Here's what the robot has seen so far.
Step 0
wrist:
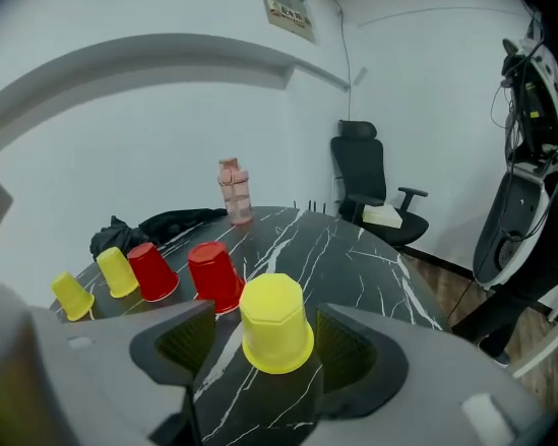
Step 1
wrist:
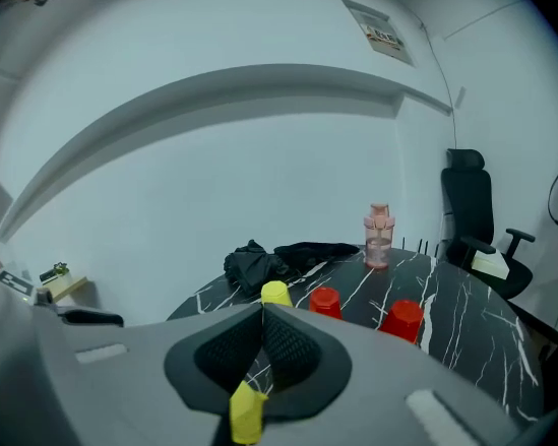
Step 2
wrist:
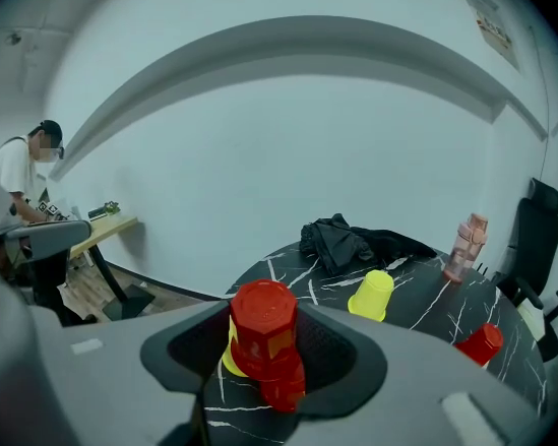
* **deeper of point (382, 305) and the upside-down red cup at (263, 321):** point (382, 305)
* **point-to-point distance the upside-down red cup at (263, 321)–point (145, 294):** 1505 mm
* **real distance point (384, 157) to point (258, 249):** 706 mm
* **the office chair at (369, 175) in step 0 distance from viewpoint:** 1105 mm
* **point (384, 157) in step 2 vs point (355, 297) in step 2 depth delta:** 280 mm
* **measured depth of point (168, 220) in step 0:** 372 mm
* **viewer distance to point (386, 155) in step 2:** 527 mm
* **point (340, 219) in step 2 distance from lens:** 416 mm
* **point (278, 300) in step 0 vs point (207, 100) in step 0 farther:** point (207, 100) in step 0
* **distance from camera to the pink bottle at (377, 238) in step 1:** 380 mm
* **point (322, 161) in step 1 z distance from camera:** 702 mm
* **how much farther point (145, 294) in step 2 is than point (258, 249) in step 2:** 171 mm
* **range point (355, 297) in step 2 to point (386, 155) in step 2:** 569 mm
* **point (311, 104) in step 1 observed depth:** 640 mm
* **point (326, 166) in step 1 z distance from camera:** 711 mm
